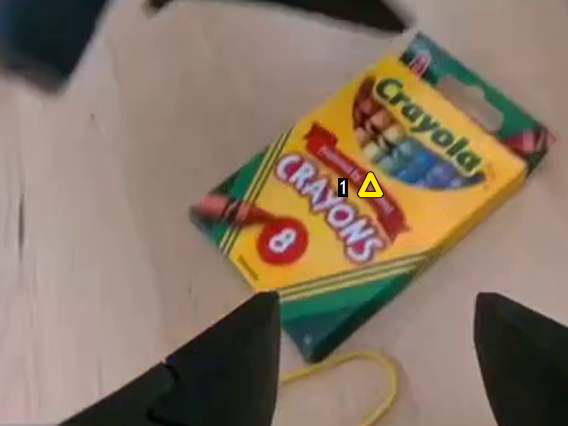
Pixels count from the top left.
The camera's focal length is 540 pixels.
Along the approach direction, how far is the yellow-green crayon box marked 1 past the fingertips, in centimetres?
about 8.7 centimetres
